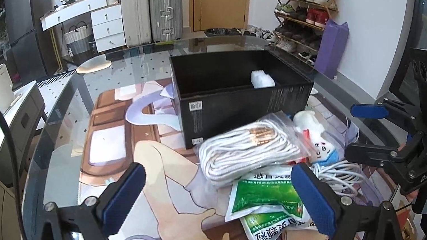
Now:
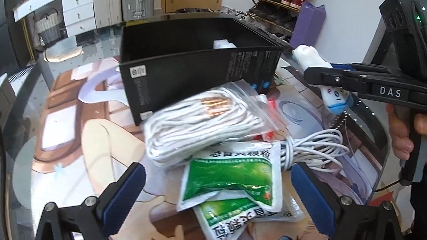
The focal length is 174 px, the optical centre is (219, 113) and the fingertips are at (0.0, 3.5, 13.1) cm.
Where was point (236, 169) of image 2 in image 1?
[276, 189]
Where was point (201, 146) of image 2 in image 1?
[250, 169]
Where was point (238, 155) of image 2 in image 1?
[277, 177]
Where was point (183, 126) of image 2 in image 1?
[235, 152]
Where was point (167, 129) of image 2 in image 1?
[220, 153]
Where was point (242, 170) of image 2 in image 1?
[280, 190]
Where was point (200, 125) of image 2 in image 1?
[249, 152]
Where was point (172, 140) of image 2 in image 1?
[227, 164]
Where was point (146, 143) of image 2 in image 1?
[202, 165]
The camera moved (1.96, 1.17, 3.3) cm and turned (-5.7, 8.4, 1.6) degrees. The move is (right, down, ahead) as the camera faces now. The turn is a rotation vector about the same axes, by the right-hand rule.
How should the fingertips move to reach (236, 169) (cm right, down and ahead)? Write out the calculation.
In image 1: (276, 189)
Lens distortion: too large to triangulate
Depth: about 12.3 cm
Right of the camera: about 1.3 cm
Down from the camera: about 4.2 cm
From the fingertips = (right, down, depth) - fingertips = (1.3, 4.2, 12.3) - (0.0, 3.5, 13.1) = (1.3, 0.7, -0.8) cm
Is that point where the fingertips would close? yes
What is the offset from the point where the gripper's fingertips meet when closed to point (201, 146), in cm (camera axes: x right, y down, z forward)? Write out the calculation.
In image 1: (250, 169)
Lens distortion: small
With the camera's turn undone = (250, 169) rotated by (5.7, -8.4, -1.6) degrees = (225, 149)
Shift in x = 225 - 201 = 24 px
Pixels from centre = 225 - 219 = 6 px
Depth = (focal length * move right - pixels from centre * move ahead) / shift = (174 * 1.96 - 6 * 3.3) / 24 = (341.04 - 19.8) / 24 = 321.24 / 24 = 13.4 cm
Right of the camera = (x - centre x) * depth / focal length = (201 - 219) * 13.4 / 174 = -1.4 cm
Down from the camera = (y - centre y) * depth / focal length = (146 - 113) * 13.4 / 174 = 2.5 cm
From the fingertips = (right, down, depth) - fingertips = (-1.4, 2.5, 13.4) - (0.0, 3.5, 13.1) = (-1.4, -1.0, 0.3) cm
Is that point where the fingertips would close? maybe
